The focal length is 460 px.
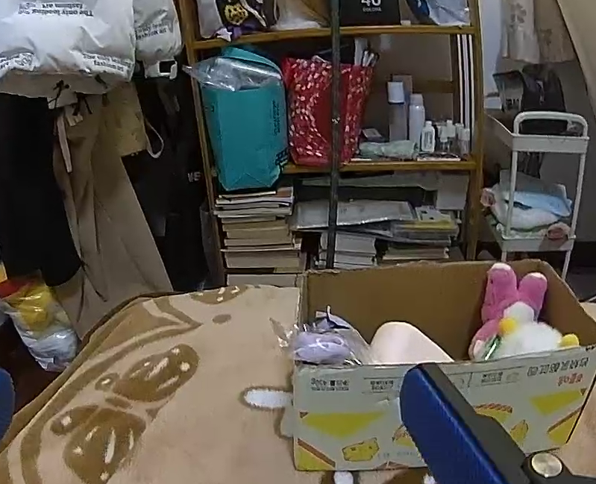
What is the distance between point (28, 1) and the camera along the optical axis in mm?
610

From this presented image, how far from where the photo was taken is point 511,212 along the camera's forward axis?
96.2 centimetres

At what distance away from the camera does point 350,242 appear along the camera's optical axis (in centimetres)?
119.7

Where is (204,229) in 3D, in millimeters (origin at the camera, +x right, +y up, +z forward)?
(-248, 34, 1205)

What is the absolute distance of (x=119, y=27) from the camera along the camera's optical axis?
2.385 feet

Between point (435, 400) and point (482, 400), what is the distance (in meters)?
0.240

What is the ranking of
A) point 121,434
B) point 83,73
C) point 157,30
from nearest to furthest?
point 121,434, point 83,73, point 157,30

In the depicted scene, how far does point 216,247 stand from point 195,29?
0.558 meters

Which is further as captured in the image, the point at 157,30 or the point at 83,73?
the point at 157,30

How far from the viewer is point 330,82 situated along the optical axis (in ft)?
3.290

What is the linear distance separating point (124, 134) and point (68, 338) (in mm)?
552

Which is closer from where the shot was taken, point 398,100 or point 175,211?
point 398,100

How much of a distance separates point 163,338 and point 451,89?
1.070 metres

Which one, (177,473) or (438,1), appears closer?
(177,473)

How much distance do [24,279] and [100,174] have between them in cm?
32.2

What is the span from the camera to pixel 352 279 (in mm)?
423

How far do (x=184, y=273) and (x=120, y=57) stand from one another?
65.9 cm

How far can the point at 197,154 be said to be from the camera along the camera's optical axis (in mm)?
1194

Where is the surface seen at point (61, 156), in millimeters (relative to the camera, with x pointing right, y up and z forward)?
(-526, 194, 926)

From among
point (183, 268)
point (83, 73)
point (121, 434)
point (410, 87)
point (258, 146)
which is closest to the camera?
point (121, 434)

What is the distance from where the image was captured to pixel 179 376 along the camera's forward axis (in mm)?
459

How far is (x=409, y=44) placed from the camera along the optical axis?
1213 mm

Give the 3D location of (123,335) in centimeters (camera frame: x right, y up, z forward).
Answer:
(-22.1, -12.2, 55.5)
